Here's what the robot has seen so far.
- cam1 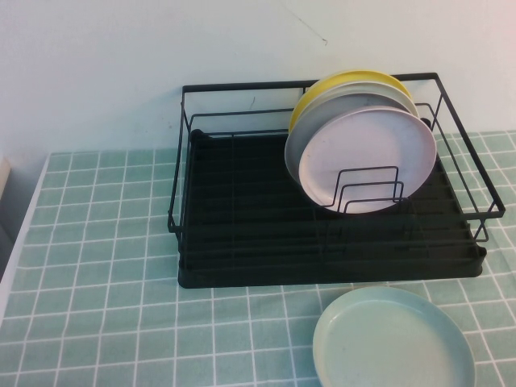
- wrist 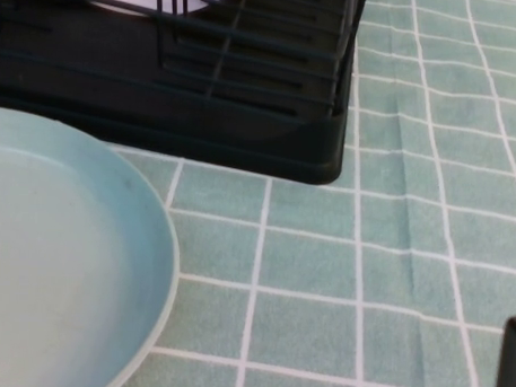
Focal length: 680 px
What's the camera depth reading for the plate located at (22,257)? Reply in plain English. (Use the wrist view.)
It's about 0.306 m away.
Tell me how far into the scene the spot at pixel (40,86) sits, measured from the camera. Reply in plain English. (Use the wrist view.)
Roughly 0.389 m from the viewpoint.
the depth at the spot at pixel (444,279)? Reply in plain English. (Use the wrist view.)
0.342 m or so.
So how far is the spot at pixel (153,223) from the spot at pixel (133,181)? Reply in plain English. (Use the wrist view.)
My estimate is 0.027 m.
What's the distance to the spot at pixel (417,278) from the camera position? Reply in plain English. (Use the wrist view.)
0.339 m from the camera.
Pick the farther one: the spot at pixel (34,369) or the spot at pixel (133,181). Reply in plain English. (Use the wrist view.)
My answer is the spot at pixel (133,181).
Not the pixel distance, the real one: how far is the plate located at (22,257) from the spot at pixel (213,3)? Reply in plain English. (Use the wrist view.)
The distance is about 0.222 m.
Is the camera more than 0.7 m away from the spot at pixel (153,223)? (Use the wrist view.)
no
